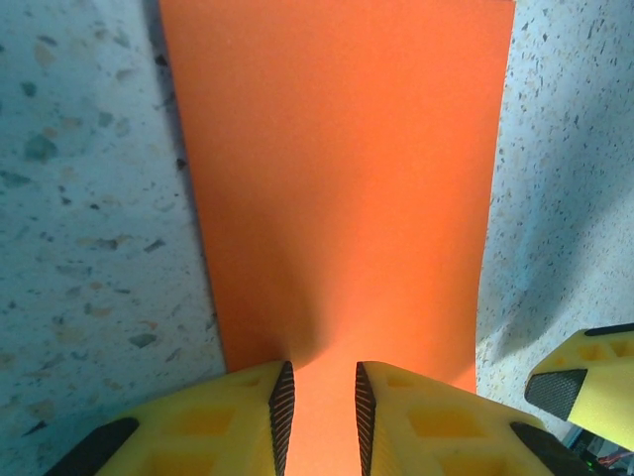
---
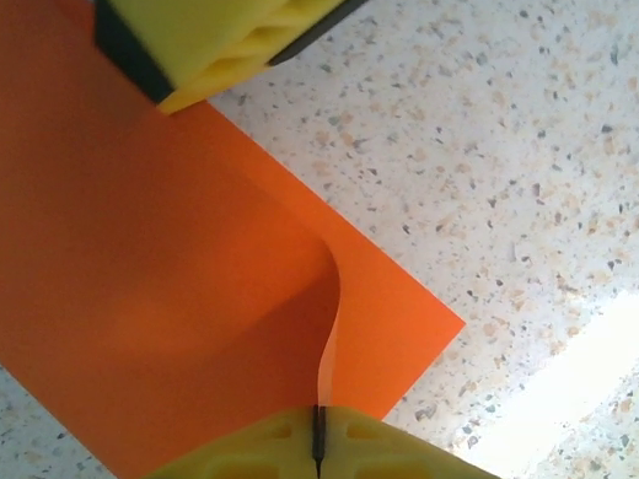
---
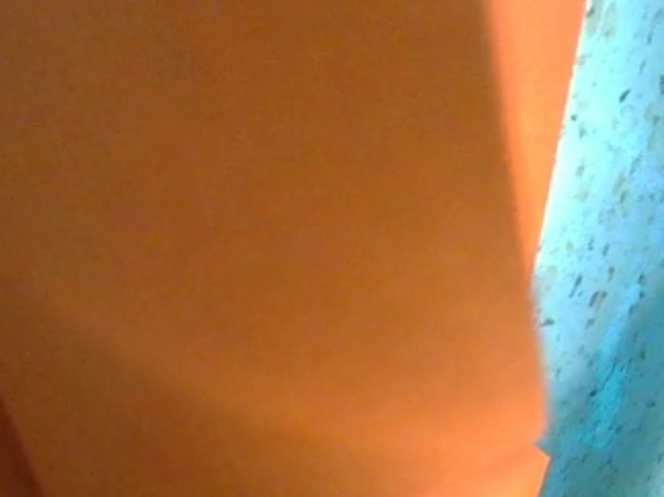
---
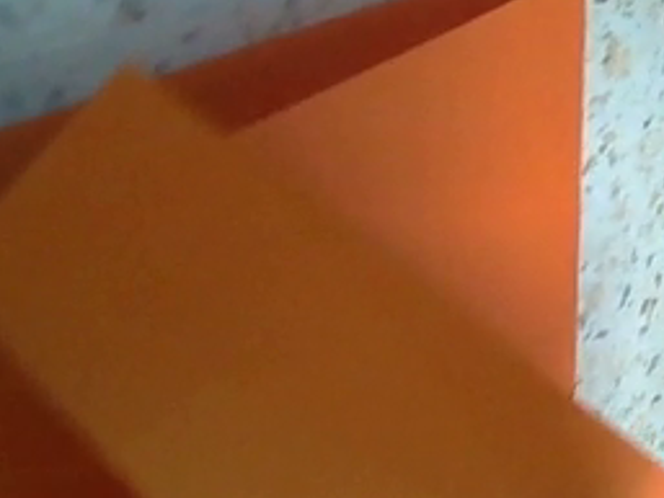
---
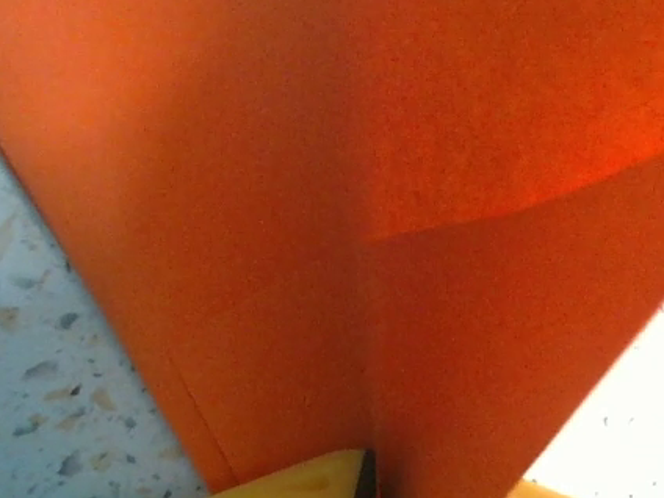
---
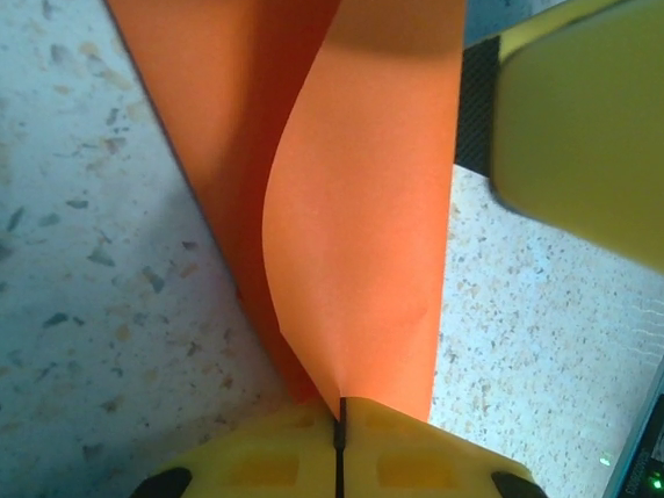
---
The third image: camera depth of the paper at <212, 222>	6.2 centimeters
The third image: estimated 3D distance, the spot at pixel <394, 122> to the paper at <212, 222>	2.0 centimeters
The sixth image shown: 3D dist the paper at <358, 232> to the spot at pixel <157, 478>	4.9 centimeters
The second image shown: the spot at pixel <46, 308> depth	13.4 centimeters
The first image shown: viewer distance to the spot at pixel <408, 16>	8.4 centimeters
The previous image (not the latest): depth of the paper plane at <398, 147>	7.8 centimeters
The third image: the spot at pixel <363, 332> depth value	7.8 centimeters
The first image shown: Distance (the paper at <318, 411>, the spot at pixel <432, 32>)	10.1 centimeters
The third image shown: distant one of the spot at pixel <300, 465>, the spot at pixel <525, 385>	The spot at pixel <525, 385>
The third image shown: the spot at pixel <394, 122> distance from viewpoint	7.2 centimeters
